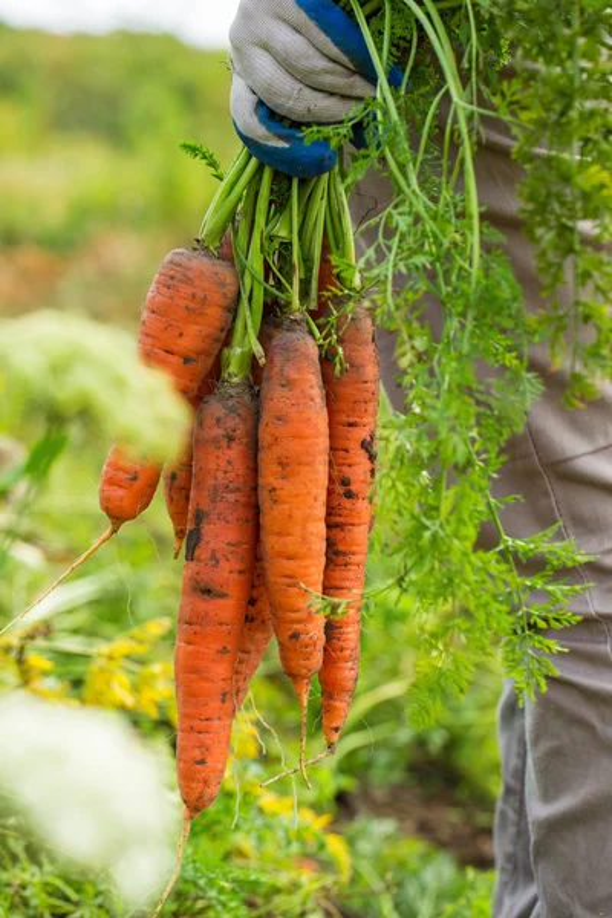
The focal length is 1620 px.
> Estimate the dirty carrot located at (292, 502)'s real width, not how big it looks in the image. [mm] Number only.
28
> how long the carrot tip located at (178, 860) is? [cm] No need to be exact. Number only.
5
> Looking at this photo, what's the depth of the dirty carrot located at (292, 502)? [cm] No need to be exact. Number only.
71
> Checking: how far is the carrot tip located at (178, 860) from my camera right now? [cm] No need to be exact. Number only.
74
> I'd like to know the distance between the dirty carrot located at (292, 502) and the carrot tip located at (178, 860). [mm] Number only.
174
